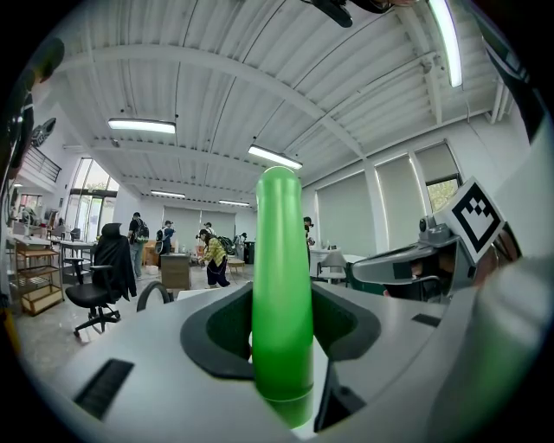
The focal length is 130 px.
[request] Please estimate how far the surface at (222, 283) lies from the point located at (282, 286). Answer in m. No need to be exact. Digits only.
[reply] 2.7
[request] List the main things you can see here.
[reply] A green cylinder, dark gripper fingers, a black office chair, a wooden shelf rack, several people, ceiling lights, windows and a black-and-white square marker.
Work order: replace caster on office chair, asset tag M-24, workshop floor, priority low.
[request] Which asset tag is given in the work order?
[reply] The asset tag is M-24.
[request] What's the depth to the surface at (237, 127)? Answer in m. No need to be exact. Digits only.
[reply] 1.9
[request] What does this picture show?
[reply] A gripper holds a green cylindrical object above a pale surface in a large white room, with several people and office chairs in the background.
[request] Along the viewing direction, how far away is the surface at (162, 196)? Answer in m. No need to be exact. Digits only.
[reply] 3.7
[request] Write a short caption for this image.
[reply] A gripper holding a green cylinder in a bright, white-walled workspace.
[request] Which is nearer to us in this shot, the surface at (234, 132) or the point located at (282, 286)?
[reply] point located at (282, 286)
